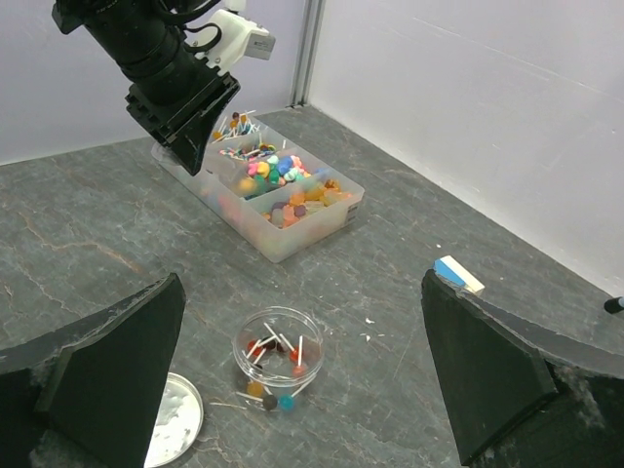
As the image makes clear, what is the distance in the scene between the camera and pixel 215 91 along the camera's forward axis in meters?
0.417

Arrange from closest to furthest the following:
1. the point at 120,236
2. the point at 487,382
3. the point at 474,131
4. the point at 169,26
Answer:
the point at 487,382 < the point at 169,26 < the point at 120,236 < the point at 474,131

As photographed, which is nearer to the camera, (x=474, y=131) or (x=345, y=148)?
(x=474, y=131)

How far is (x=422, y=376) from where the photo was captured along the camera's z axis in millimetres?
450

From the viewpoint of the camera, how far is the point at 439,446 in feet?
1.293

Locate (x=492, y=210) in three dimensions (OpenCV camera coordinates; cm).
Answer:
(31.4, -4.1, 73.4)

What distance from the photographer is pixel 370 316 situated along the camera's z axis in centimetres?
50.1

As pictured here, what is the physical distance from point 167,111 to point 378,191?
1.356ft

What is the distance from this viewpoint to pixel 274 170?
2.079 feet

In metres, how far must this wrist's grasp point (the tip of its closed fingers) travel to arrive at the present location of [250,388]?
0.282

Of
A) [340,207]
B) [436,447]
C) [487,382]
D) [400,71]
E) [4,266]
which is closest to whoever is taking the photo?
[487,382]

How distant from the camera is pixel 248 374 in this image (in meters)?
0.380

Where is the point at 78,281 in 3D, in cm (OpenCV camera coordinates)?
(-26.0, 5.3, 46.4)

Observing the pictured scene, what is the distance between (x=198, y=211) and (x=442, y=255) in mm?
357

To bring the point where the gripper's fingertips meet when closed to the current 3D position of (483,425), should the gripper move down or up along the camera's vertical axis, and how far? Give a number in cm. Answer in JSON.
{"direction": "down", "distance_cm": 2.8}

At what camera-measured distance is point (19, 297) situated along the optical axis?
432 millimetres

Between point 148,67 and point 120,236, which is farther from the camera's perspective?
point 120,236

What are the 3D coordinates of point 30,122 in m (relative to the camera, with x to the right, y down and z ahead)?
(-0.452, -0.179, 0.666)

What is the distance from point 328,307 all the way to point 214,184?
227 mm

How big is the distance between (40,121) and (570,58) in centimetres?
81.1

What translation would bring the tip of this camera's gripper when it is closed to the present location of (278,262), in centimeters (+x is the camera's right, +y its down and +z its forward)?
(-4.0, 2.0, 39.5)

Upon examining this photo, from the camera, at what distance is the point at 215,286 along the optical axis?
49.5 cm

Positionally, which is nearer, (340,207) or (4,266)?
(4,266)

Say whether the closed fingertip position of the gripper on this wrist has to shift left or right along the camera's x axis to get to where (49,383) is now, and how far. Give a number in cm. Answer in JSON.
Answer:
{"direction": "left", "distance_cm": 4.2}

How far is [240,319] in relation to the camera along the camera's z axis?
46.4cm

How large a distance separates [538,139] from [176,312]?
2.206 feet

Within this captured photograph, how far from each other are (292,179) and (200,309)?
9.98 inches
